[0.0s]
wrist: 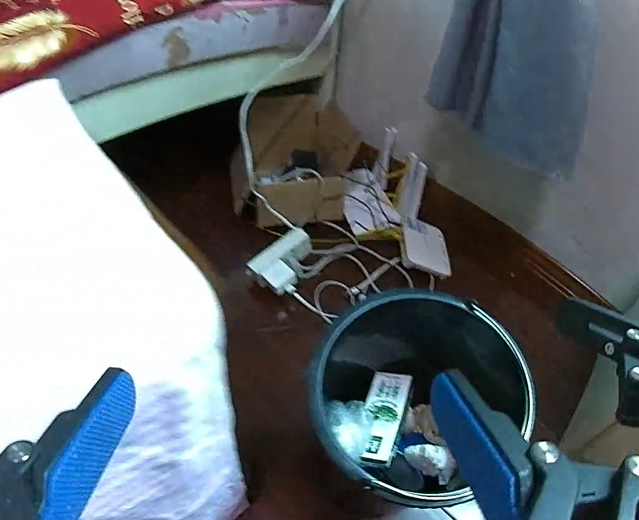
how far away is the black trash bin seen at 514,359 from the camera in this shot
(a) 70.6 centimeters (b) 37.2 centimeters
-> b
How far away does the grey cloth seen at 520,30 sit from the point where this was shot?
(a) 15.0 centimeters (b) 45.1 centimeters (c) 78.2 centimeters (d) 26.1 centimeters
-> b
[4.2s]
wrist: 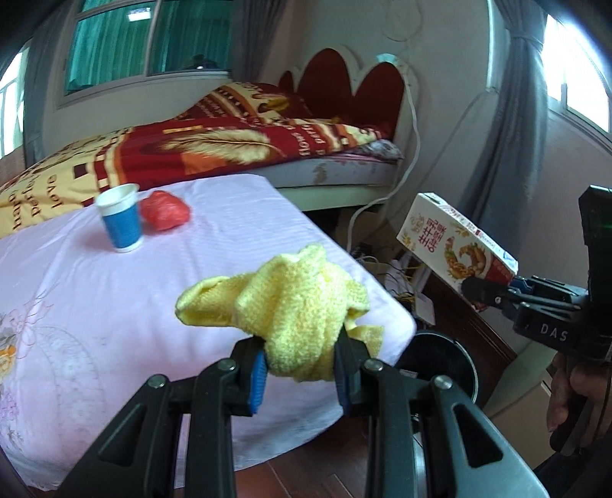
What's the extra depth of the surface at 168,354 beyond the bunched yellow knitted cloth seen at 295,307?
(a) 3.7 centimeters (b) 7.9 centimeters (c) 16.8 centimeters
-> b
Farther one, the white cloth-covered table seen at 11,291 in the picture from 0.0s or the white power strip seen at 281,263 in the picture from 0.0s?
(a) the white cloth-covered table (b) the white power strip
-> b
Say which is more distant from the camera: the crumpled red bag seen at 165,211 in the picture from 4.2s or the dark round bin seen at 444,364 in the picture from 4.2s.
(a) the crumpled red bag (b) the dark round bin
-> b
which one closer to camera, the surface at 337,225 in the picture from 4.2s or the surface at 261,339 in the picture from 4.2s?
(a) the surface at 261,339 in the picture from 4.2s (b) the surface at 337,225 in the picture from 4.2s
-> a
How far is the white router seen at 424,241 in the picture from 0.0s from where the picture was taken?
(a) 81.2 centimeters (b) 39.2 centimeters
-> a
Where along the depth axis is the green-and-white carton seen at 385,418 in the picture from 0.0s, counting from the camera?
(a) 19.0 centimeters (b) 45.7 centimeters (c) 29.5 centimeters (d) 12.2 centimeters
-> b
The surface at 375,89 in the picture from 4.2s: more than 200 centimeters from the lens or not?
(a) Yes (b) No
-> b
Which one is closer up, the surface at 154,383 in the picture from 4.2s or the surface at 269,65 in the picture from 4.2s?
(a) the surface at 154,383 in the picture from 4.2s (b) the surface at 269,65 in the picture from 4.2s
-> a
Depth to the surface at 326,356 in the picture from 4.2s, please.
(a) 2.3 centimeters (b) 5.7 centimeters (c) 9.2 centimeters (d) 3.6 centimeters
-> c
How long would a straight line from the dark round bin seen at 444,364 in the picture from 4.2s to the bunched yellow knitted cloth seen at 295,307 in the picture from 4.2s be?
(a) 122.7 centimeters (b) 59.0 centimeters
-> b
